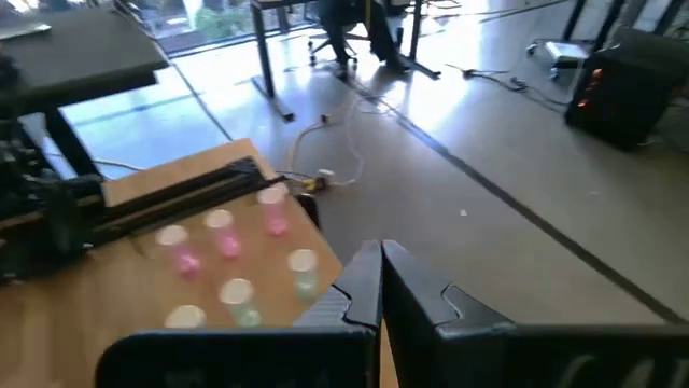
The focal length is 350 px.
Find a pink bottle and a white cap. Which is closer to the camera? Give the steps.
Pink bottle: at (226, 235), depth: about 40.8 cm
White cap: at (238, 289), depth: about 31.7 cm
Comparison: 31.7 < 40.8
Closer: white cap
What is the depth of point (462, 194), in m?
1.935
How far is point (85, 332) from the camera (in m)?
0.501
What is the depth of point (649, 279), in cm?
153.4
